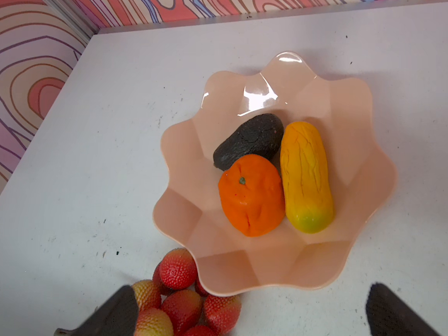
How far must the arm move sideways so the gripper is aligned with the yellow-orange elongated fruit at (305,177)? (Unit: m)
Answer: 0.057 m to the right
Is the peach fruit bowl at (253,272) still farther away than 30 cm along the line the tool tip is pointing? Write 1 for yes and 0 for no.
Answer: 0
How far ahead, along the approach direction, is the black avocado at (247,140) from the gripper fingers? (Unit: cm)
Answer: 21.1 cm
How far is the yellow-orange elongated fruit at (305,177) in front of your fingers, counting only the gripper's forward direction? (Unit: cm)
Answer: 15.6 cm
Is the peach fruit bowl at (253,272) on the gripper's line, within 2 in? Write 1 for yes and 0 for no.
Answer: 0
